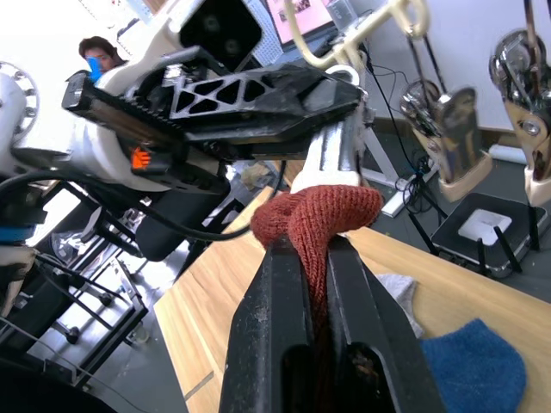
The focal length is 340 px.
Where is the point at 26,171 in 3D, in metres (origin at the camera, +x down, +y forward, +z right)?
(-0.020, 0.194, -0.146)

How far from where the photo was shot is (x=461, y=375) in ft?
0.818

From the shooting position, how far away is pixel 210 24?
0.173 m

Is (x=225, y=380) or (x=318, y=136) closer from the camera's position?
(x=225, y=380)

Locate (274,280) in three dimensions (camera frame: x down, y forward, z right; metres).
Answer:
(0.015, 0.067, 0.000)

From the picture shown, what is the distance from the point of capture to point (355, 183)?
101 mm

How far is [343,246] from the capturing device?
0.256 feet

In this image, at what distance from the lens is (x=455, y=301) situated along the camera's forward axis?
29.5 cm

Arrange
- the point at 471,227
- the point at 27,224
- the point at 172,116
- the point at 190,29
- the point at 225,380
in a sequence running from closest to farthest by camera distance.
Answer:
the point at 225,380, the point at 172,116, the point at 190,29, the point at 27,224, the point at 471,227

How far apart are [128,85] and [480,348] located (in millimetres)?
293

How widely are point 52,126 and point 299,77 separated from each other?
133 mm

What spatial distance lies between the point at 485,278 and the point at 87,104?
1.061 feet

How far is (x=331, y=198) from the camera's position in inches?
3.30

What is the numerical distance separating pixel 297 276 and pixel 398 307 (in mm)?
21

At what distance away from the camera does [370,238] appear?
0.408 metres

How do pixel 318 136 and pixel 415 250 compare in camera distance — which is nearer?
pixel 318 136

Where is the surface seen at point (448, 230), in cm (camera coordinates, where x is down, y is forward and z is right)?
(7.4, 98.3, 50.7)

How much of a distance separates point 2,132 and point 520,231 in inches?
42.26

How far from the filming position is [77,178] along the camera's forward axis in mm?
169

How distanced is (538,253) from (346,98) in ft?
3.432

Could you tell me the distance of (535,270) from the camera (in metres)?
0.869

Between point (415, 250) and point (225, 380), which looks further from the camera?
point (415, 250)

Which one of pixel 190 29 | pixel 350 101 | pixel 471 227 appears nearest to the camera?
pixel 350 101
